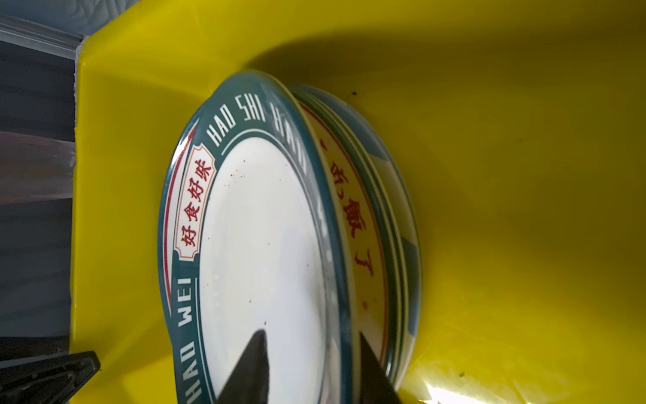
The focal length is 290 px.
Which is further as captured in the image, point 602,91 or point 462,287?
point 462,287

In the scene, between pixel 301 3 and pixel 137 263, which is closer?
pixel 301 3

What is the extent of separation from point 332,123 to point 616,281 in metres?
0.11

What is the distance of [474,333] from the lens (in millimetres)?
132

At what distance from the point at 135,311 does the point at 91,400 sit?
57mm

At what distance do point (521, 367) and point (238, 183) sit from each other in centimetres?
14.5

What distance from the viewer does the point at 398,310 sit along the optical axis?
0.11m

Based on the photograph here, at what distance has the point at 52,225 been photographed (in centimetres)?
56.1

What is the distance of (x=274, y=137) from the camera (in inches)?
4.52

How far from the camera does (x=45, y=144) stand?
336mm

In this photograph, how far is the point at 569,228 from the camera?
0.11 metres

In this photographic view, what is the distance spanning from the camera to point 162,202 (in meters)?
0.19

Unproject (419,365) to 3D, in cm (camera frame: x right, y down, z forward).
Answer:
(4.6, 7.3, 14.7)

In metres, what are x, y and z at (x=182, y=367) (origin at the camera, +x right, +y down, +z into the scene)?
(-0.087, 0.095, 0.180)

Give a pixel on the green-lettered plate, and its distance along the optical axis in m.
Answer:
(259, 221), 0.145 m

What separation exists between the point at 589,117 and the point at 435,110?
0.05 meters

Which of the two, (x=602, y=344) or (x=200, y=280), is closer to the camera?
(x=602, y=344)

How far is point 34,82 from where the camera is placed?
53.2 centimetres
